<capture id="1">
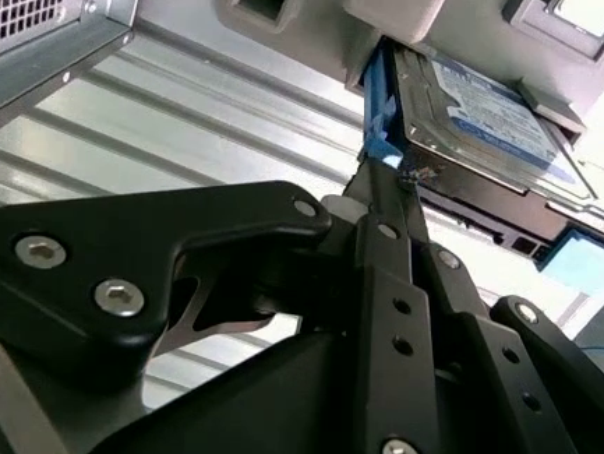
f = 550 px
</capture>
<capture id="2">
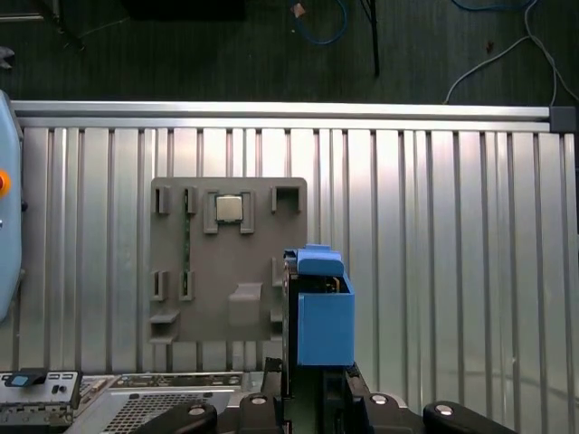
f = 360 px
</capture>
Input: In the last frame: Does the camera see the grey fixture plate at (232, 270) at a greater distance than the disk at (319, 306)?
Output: Yes
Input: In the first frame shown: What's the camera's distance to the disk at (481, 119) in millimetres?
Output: About 223 millimetres
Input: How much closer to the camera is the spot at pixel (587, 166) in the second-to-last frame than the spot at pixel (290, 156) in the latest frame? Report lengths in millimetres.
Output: 154 millimetres
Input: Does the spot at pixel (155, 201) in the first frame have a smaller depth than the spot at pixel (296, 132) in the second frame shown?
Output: Yes
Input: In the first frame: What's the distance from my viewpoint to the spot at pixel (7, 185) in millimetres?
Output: About 383 millimetres
